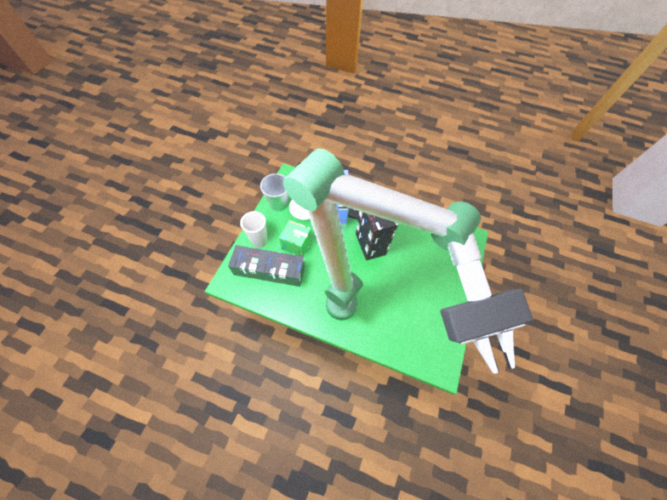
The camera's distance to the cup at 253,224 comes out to 0.962 m.
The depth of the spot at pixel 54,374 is 1.378 m.
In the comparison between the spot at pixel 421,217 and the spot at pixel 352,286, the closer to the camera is the spot at pixel 421,217.
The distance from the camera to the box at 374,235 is 0.846 m.
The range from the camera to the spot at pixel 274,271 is 0.887 m.
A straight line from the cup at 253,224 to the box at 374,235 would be 0.365 m long.
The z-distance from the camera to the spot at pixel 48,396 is 1.340 m.
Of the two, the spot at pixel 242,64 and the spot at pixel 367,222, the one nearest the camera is the spot at pixel 367,222.
